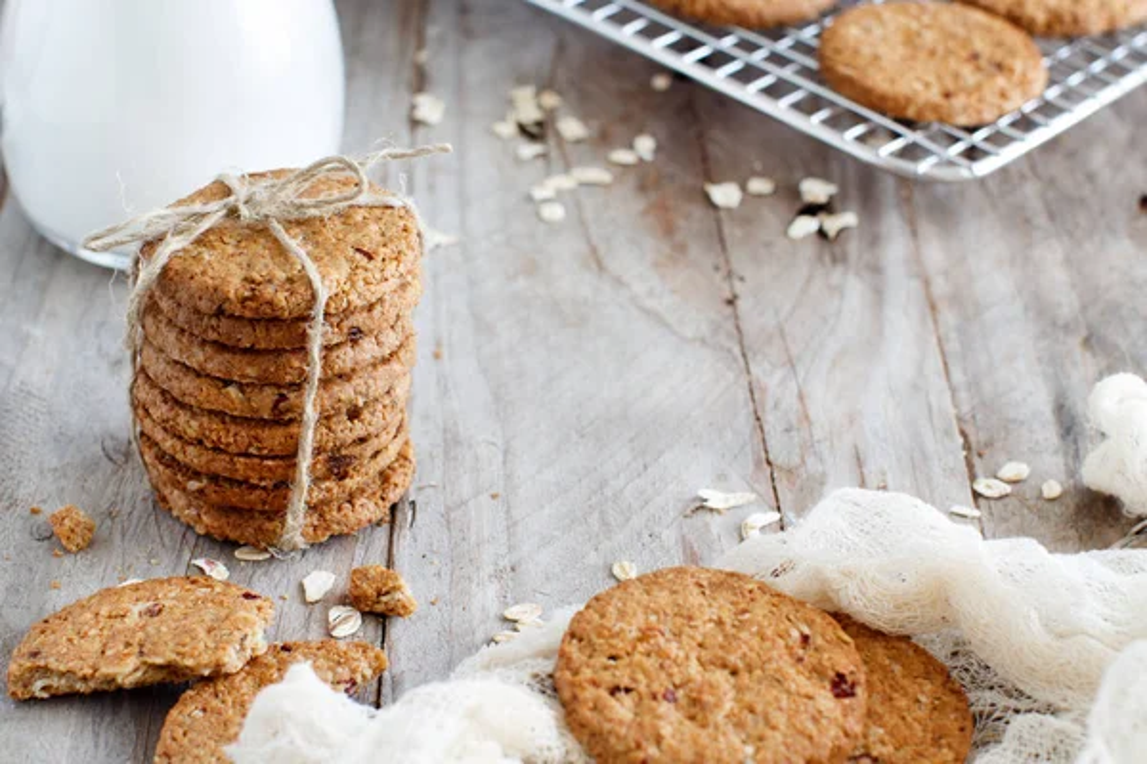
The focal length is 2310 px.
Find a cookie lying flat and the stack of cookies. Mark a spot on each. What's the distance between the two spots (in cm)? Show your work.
Cookie lying flat: pixel (276, 392), depth ≈ 55.7 cm
Stack of cookies: pixel (262, 371), depth ≈ 55.3 cm
Difference across the image ≈ 0.6 cm
Depth difference = 55.7 − 55.3 = 0.4 cm
Straight-line distance = √(difference across the image² + depth difference²) = √(0.6² + 0.4²) = 0.7 cm
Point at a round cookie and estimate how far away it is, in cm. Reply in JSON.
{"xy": [276, 272], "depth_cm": 54.5}
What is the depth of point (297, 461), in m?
0.566
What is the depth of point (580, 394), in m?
0.656
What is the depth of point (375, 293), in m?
0.552
